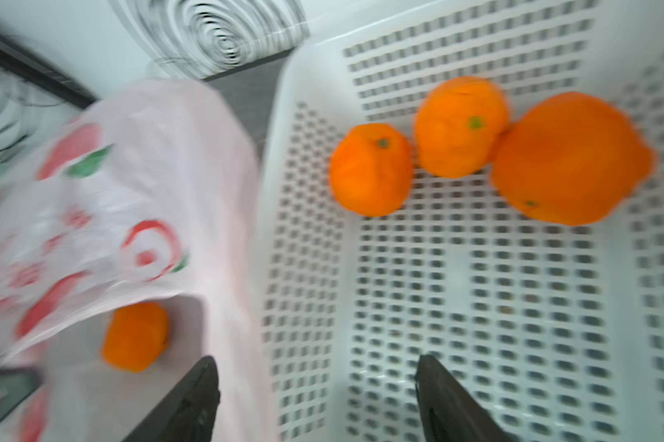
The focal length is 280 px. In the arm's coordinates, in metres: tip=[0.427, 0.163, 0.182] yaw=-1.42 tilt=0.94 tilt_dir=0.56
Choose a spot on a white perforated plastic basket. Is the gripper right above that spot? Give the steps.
White perforated plastic basket: at (573, 321)
Going straight down, the gripper lands at: (416, 344)
Error right in the image ≈ 0.106 m
Error up in the image ≈ 0.016 m
Image right, in the arm's axes = (cos(yaw), sin(yaw)) = (cos(-1.42), sin(-1.42)) = (0.150, -0.989)
Image up, in the arm's axes = (-sin(yaw), cos(yaw)) = (0.989, 0.150)
Move = error right × image right + error up × image up = 0.106 × (0.150, -0.989) + 0.016 × (0.989, 0.150) = (0.032, -0.102) m
Goal = tip + move = (0.427, 0.163) + (0.032, -0.102) = (0.459, 0.061) m
Distance to move = √(0.032² + (-0.102)²) = 0.107 m
Lined up (within 0.02 m)? 0.107 ≥ 0.02, so no
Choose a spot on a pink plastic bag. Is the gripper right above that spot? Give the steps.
Pink plastic bag: at (116, 221)
Going straight down, the gripper lands at: (416, 344)
Error right in the image ≈ -0.181 m
Error up in the image ≈ 0.079 m
Image right, in the arm's axes = (cos(yaw), sin(yaw)) = (cos(-1.42), sin(-1.42)) = (0.150, -0.989)
Image up, in the arm's axes = (-sin(yaw), cos(yaw)) = (0.989, 0.150)
Move = error right × image right + error up × image up = -0.181 × (0.150, -0.989) + 0.079 × (0.989, 0.150) = (0.051, 0.191) m
Goal = tip + move = (0.427, 0.163) + (0.051, 0.191) = (0.478, 0.354) m
Distance to move = √(0.051² + 0.191²) = 0.198 m
Lined up (within 0.02 m)? 0.198 ≥ 0.02, so no
